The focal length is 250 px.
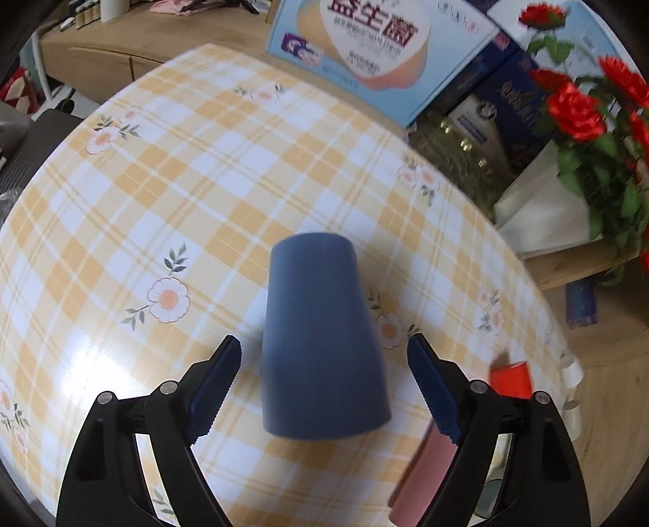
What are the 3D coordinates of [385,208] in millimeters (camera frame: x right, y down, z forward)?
(59, -59, 230)

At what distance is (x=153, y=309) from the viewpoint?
0.136 meters

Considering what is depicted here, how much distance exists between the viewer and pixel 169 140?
0.168 m

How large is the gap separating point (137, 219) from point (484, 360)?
1.197ft

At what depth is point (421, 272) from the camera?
0.739 ft

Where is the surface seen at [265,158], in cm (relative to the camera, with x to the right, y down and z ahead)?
(-5.0, -9.6, 19.7)

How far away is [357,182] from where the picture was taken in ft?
0.742

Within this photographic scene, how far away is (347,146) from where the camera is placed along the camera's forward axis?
0.237 meters

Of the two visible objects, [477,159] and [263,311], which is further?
[477,159]

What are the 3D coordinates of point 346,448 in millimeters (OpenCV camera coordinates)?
(18, 137, 155)

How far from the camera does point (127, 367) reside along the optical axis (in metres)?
0.118

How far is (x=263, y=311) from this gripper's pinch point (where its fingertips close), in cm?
5.2

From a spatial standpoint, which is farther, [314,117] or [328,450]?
[314,117]

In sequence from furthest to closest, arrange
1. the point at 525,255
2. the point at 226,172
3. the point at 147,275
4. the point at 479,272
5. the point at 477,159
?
the point at 477,159
the point at 525,255
the point at 479,272
the point at 226,172
the point at 147,275

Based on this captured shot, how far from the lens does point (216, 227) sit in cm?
16.7

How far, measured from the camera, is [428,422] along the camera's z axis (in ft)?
0.610

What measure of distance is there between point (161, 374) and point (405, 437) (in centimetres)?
19.9

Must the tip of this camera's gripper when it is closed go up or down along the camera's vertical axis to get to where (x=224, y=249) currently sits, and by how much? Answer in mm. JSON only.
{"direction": "up", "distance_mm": 48}

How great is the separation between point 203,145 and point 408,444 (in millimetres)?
318

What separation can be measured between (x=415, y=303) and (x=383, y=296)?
3.5 cm

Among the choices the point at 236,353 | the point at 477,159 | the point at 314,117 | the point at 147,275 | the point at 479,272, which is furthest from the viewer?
the point at 477,159

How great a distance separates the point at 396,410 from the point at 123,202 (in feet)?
0.905

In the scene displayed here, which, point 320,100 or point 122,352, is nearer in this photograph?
point 122,352

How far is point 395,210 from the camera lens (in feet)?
0.768

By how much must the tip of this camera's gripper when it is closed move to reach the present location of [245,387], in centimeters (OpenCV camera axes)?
(-5.1, 4.3, 1.4)

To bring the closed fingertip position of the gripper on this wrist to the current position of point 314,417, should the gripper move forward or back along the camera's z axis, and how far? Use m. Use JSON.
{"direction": "back", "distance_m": 0.037}

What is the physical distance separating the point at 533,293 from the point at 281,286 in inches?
17.35
